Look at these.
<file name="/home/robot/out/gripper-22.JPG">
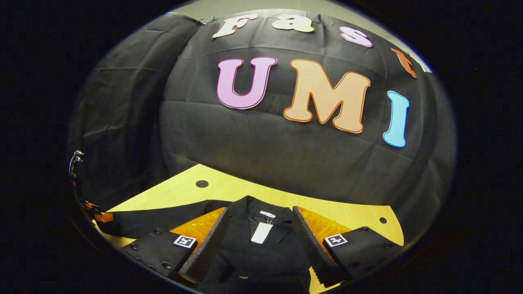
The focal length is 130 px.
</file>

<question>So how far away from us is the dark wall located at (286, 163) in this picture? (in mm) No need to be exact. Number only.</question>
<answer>578</answer>
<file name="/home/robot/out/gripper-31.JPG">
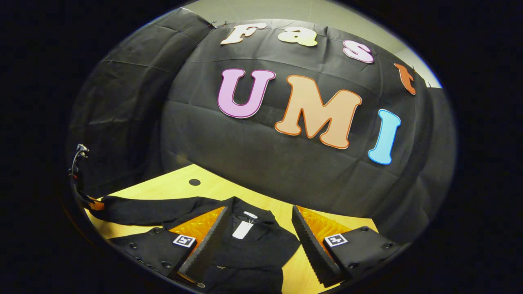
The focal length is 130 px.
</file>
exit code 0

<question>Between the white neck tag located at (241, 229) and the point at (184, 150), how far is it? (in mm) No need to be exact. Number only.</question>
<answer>659</answer>
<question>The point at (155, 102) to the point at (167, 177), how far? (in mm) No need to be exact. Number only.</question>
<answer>621</answer>
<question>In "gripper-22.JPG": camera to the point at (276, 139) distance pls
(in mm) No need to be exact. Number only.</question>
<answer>555</answer>
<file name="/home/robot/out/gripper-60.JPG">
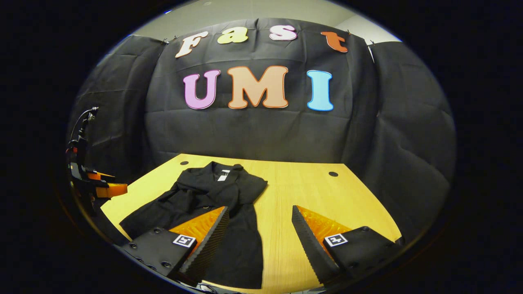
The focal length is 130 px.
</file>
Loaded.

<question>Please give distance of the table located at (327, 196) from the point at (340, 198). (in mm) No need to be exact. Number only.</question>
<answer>51</answer>
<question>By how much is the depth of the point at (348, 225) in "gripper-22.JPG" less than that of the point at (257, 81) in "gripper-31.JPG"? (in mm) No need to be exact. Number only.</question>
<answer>190</answer>
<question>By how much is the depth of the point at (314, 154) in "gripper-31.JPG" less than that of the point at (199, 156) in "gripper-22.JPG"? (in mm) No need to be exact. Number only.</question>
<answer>161</answer>
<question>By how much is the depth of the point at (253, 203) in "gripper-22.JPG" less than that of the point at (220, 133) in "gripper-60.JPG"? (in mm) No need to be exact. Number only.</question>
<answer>385</answer>
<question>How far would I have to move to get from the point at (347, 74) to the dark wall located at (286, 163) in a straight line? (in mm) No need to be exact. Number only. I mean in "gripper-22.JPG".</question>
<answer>526</answer>
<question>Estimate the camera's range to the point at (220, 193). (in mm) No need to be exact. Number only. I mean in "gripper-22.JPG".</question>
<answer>474</answer>
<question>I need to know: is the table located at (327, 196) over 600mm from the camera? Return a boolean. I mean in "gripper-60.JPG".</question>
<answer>False</answer>
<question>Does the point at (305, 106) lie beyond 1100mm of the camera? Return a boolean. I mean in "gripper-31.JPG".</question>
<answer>False</answer>
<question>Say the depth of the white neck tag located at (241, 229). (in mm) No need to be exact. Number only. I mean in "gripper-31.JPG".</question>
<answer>369</answer>
